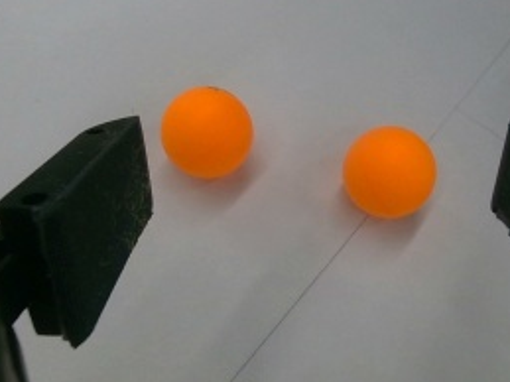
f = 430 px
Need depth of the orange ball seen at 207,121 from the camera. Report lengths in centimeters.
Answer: About 17.1 centimetres
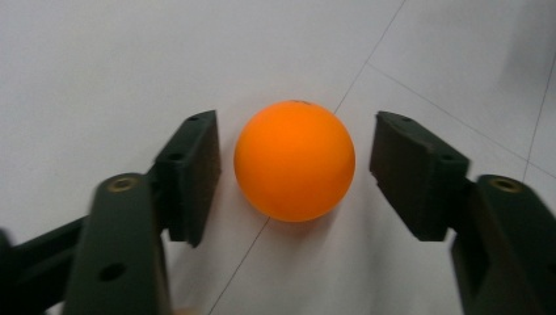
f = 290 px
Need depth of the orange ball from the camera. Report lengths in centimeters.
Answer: About 7.8 centimetres
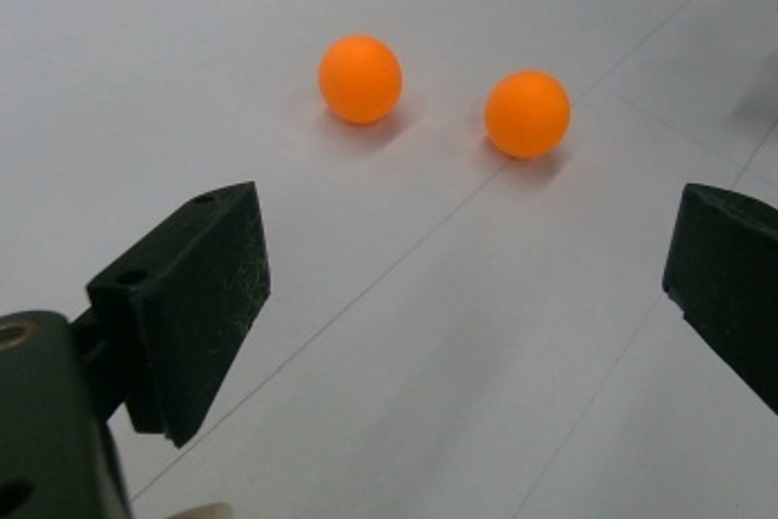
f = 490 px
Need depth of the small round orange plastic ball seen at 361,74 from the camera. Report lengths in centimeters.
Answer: About 21.6 centimetres
